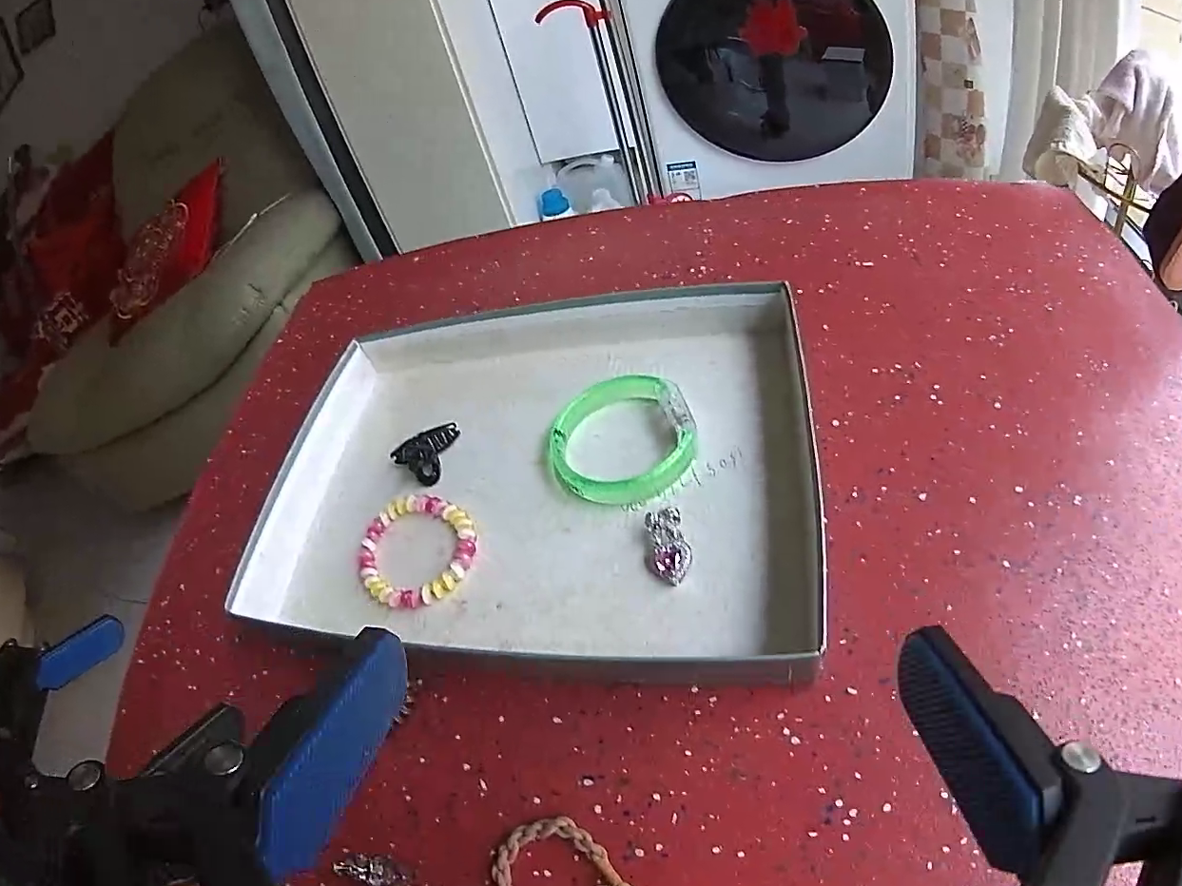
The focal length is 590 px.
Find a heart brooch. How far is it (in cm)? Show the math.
Location: (668, 546)
Edge pixels: (655, 511), (677, 585)
Apparent span = sqrt((677 - 655)^2 + (585 - 511)^2) = 77 px
True span: about 3.4 cm
Depth = focal length * true span / apparent span = 590 * 3.4 / 77 = 26.1 cm
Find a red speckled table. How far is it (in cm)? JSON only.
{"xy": [997, 484], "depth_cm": 24.7}
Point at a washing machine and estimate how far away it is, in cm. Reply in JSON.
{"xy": [761, 28], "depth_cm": 90.6}
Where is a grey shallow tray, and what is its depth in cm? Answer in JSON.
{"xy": [524, 656], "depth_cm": 20.5}
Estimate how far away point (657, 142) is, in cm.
114.0
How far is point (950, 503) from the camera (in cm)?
24.8
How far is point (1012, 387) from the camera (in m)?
0.280
